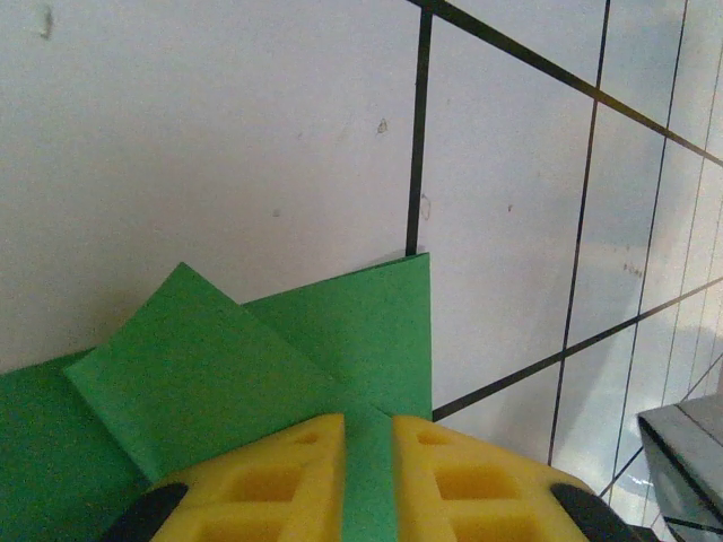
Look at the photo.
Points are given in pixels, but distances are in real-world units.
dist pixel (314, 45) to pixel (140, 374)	6 cm.
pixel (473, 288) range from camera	13 cm.
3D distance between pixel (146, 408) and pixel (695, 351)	47 cm.
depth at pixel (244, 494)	7 cm.
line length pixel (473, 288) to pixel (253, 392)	7 cm.
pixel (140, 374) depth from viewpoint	6 cm.
